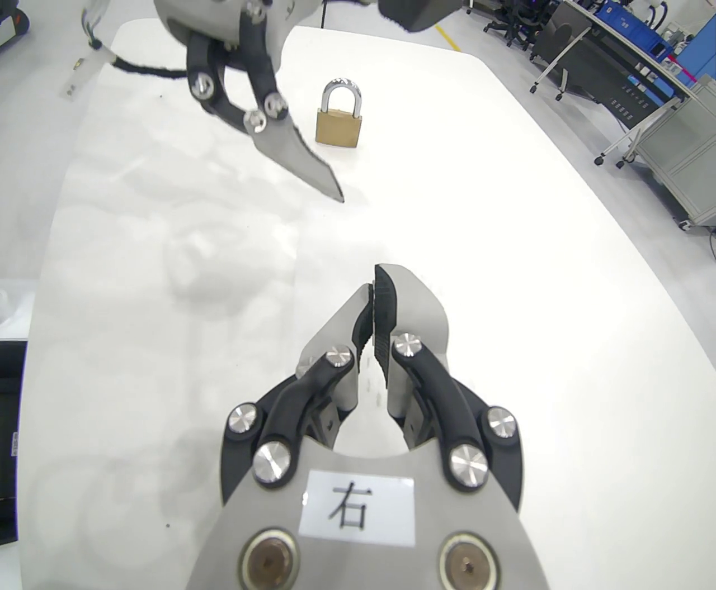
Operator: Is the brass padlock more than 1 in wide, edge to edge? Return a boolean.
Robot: True
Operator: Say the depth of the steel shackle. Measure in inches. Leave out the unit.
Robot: 9.3
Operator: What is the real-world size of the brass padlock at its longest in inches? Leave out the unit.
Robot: 2.4
